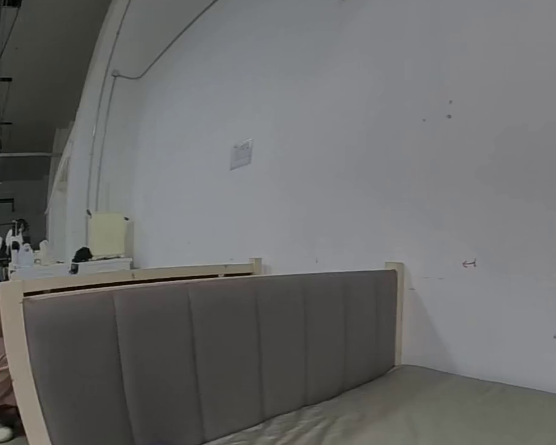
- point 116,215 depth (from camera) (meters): 3.739
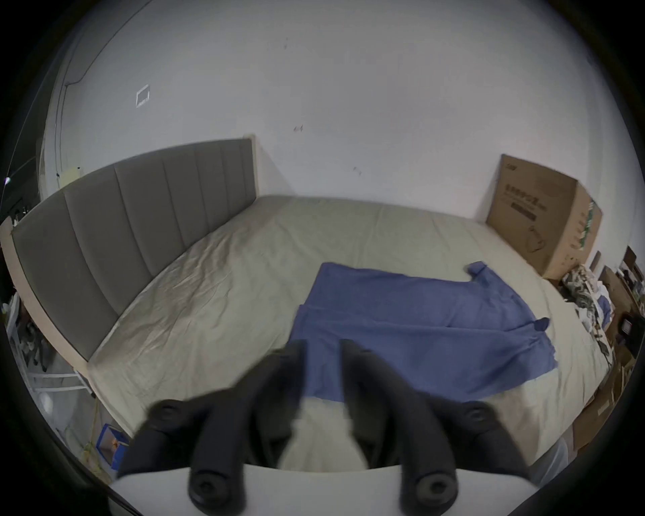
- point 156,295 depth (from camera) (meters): 0.359
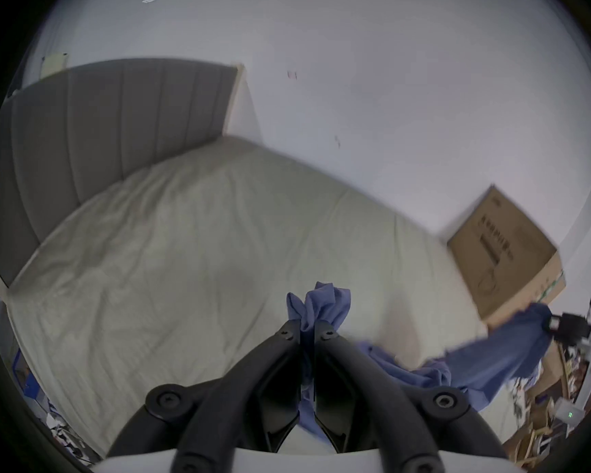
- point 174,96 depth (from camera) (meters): 0.455
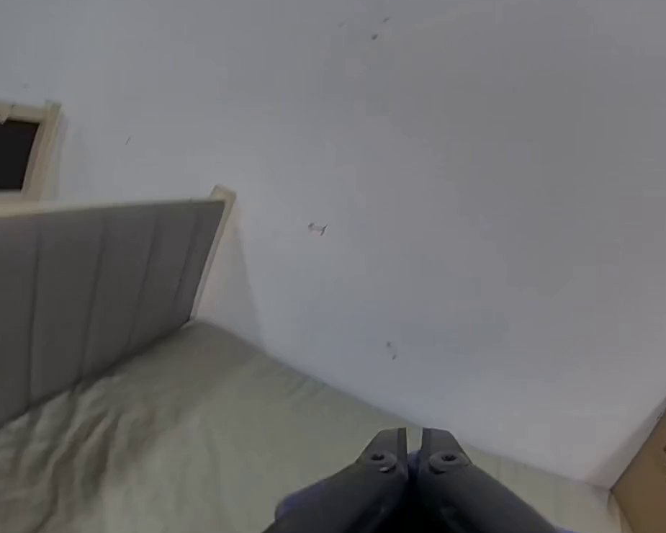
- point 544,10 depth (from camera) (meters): 0.868
